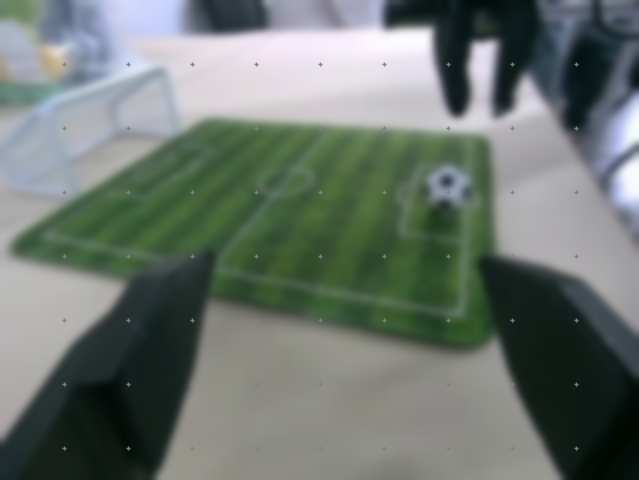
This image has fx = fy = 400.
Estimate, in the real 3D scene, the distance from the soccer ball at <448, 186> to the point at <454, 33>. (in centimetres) 7.4 cm.
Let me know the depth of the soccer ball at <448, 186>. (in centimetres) 19.9 cm.
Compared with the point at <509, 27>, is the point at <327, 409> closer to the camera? Yep.
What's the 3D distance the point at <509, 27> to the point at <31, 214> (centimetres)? 27.7 cm.
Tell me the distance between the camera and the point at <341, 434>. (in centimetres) 11.5 cm.
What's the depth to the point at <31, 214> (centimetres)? 23.5 cm.
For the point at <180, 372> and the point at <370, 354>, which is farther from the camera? The point at <370, 354>.
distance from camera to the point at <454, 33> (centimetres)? 19.0 cm.
